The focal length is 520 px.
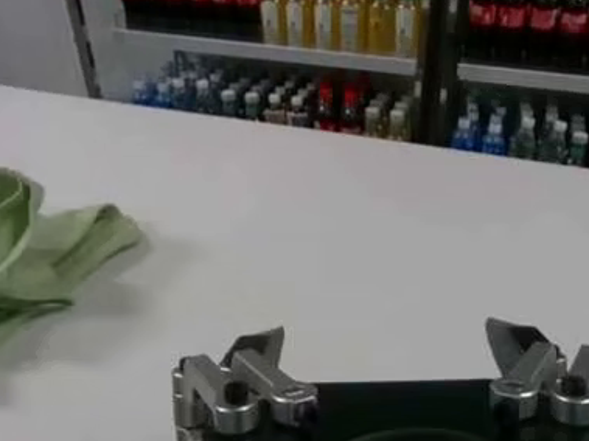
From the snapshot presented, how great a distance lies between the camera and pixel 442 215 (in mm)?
513

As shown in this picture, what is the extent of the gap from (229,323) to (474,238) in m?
0.241

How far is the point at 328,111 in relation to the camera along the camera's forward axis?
1425 millimetres

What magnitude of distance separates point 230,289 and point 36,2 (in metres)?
2.392

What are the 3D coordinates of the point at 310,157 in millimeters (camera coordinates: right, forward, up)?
(21, 635, 76)

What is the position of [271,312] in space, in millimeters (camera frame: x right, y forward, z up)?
(-17, 408, -72)

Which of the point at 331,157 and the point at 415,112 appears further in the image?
the point at 415,112

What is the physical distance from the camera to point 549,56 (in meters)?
1.175

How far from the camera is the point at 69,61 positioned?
2.464 m

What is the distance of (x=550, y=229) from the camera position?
1.581 ft

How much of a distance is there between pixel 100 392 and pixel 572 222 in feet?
1.454

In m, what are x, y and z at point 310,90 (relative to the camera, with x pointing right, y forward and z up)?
(0.050, 1.517, 0.377)

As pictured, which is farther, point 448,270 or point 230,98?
point 230,98

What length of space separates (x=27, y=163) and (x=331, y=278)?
0.411 meters

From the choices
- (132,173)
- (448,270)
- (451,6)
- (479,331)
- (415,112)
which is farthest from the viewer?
(415,112)

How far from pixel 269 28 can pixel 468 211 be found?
40.84 inches

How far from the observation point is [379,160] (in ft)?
2.038

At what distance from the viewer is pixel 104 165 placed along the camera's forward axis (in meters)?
0.636

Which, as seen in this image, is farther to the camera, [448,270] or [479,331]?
[448,270]

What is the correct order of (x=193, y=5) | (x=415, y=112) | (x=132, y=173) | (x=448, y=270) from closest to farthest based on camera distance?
(x=448, y=270) < (x=132, y=173) < (x=415, y=112) < (x=193, y=5)

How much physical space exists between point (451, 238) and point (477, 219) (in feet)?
0.152

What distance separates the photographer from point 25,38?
2481 millimetres

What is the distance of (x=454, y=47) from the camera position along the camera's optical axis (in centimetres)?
118.1
